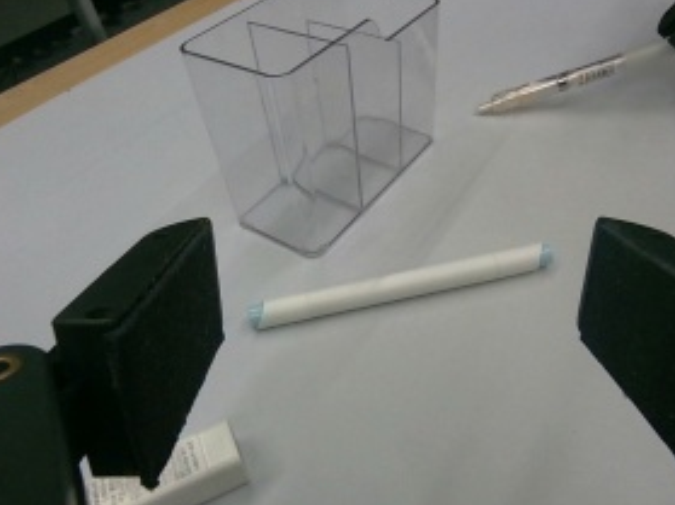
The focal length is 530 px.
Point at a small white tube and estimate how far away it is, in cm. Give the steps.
Pixel: (477, 269)
Edges: (251, 317), (549, 254)
Apparent size = sqrt((549 - 251)^2 + (317 - 254)^2) = 305 px
True size ≈ 14.4 cm
Depth = focal length * true size / apparent size = 530 * 14.4 / 305 = 25.0 cm
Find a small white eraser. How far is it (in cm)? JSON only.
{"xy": [204, 474], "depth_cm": 18.4}
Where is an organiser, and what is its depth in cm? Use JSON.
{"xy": [313, 66], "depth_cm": 21.0}
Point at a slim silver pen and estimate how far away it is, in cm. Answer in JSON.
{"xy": [533, 90], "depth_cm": 34.7}
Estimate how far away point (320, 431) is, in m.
0.211
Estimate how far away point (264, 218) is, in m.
0.276
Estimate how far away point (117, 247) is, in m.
0.294
